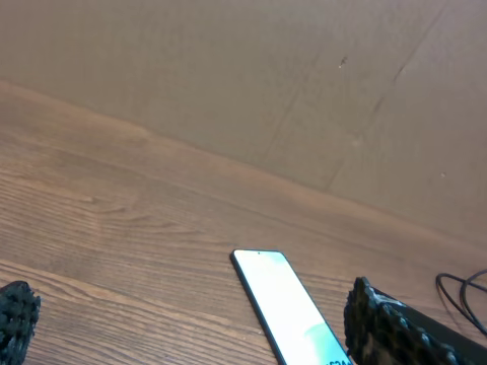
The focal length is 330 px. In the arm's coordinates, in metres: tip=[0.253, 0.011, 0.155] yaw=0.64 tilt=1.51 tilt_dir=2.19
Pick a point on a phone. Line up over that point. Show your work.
Phone: pixel (303, 341)
Where the gripper would land: below the image
Error right in the image ≈ 0.170 m
Error up in the image ≈ 0.129 m
Image right, in the arm's axes = (cos(yaw), sin(yaw)) = (cos(0.64), sin(0.64)) = (0.802, 0.597)
Image up, in the arm's axes = (-sin(yaw), cos(yaw)) = (-0.597, 0.802)
Move = error right × image right + error up × image up = 0.170 × (0.802, 0.597) + 0.129 × (-0.597, 0.802) = (0.059, 0.205) m
Goal = tip + move = (0.253, 0.011) + (0.059, 0.205) = (0.312, 0.216) m
Length of the move = √(0.059² + 0.205²) = 0.213 m
Lined up before moving (within 0.02 m)? 0.213 ≥ 0.02, so no
